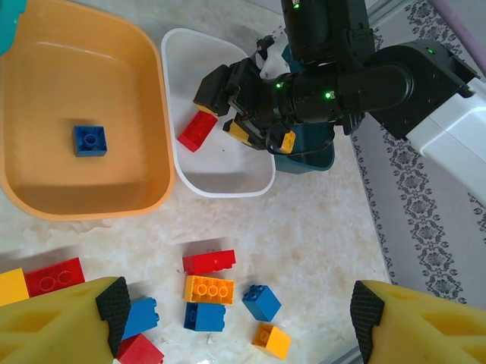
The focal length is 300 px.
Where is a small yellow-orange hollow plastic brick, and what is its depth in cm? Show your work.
Location: (203, 290)
Endpoints: (208, 302), (210, 277)
Apparent size = √((210 - 208)² + (302 - 277)²) = 25 px
Physical size ≈ 3.1 cm
Distance from the camera = focal length × physical size / apparent size = 300 × 3.1 / 25 = 37.2 cm
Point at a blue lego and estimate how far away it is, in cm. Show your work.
Location: (89, 140)
Endpoints: (74, 141), (105, 141)
Apparent size = 105 - 74 = 31 px
Physical size ≈ 3.4 cm
Distance from the camera = focal length × physical size / apparent size = 300 × 3.4 / 31 = 32.9 cm
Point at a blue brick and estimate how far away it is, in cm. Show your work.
Location: (260, 301)
Endpoints: (250, 288), (273, 317)
Apparent size = √((273 - 250)² + (317 - 288)²) = 37 px
Physical size ≈ 4.9 cm
Distance from the camera = focal length × physical size / apparent size = 300 × 4.9 / 37 = 39.7 cm
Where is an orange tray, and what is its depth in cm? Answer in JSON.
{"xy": [80, 66], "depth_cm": 37.8}
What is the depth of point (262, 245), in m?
0.480
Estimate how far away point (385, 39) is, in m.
0.726
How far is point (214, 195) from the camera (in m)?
0.372
